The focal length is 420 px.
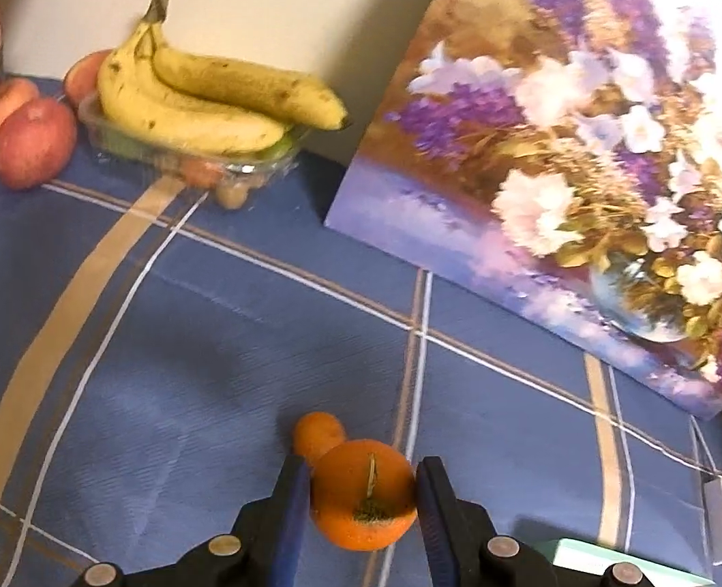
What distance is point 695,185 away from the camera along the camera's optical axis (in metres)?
0.27

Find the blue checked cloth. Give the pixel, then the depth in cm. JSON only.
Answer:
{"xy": [146, 354], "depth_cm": 22.2}

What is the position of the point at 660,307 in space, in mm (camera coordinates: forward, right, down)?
(346, 302, 2)

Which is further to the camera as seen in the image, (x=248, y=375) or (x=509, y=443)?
(x=509, y=443)

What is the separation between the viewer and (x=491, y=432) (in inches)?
11.05

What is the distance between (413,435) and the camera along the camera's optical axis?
257 millimetres

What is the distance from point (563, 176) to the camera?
0.29 m

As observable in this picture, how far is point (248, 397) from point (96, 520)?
11.4 centimetres

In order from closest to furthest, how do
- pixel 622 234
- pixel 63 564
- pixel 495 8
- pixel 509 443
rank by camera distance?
pixel 63 564, pixel 495 8, pixel 509 443, pixel 622 234

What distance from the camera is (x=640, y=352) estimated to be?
14.97 inches

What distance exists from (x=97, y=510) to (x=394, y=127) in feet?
1.01

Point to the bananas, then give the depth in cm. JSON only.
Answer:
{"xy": [208, 95], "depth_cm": 29.1}

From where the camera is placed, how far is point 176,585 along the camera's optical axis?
53 mm

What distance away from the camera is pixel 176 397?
215 mm

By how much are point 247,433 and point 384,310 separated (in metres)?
0.14

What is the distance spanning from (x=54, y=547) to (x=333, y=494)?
0.17 metres

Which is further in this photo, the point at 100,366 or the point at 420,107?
the point at 420,107

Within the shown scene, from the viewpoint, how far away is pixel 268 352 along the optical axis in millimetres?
255

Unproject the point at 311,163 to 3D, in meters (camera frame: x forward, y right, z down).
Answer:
(0.396, -0.048, -0.129)
